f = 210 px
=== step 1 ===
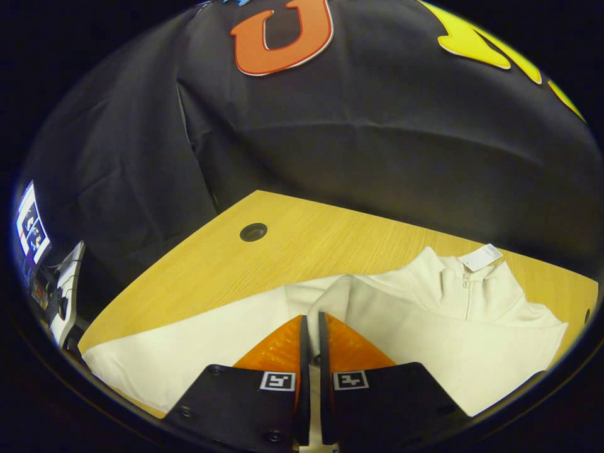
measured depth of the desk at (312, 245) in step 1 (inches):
13.0
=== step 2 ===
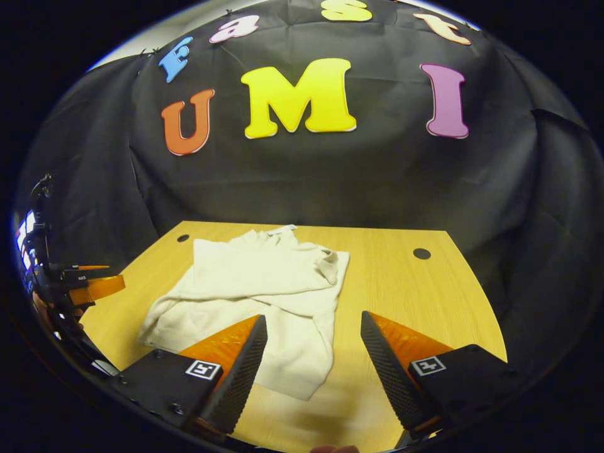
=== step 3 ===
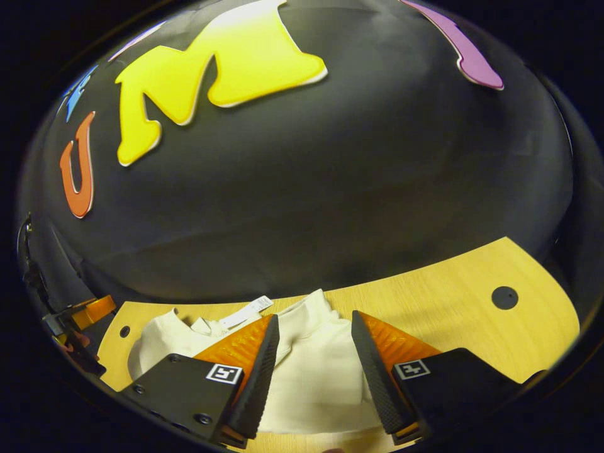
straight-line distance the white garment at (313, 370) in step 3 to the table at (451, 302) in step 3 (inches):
9.1
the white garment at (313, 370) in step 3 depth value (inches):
7.7
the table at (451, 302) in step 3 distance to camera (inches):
8.9
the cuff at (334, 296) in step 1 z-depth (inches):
6.3
